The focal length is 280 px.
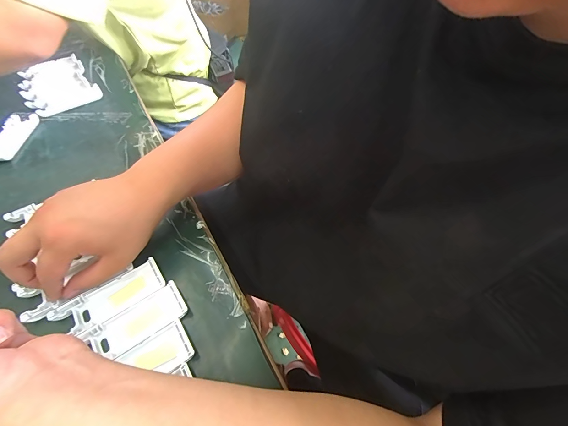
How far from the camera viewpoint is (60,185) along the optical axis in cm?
39.4

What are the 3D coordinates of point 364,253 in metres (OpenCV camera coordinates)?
(0.064, 0.032, 0.224)

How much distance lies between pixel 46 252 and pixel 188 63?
63.2 cm

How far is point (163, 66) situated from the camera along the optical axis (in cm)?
68.0

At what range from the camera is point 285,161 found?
10.90 inches

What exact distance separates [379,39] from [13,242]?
12.94 inches

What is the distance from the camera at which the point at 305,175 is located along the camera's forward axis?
26.6 centimetres

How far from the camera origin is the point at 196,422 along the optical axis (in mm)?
155

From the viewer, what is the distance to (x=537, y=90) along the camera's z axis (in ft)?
0.44

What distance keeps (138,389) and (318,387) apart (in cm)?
72.0

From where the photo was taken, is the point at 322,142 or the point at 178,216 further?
the point at 178,216

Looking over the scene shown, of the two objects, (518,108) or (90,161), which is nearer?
(518,108)

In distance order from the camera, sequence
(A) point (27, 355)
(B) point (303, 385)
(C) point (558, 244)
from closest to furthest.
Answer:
(C) point (558, 244), (A) point (27, 355), (B) point (303, 385)

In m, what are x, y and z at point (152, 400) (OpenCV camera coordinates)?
(-0.074, 0.105, 0.158)

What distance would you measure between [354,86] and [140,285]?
28.4 centimetres

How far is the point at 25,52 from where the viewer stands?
0.44 m

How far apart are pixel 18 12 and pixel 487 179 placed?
2.018 ft

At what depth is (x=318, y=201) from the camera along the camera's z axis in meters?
0.27

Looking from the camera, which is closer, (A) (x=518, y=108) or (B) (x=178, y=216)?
(A) (x=518, y=108)

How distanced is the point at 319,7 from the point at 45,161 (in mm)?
437

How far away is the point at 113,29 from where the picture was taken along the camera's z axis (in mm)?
568

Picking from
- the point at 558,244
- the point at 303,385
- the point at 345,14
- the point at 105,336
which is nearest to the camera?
the point at 558,244

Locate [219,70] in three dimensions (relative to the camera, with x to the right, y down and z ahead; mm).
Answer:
(-177, -390, 768)
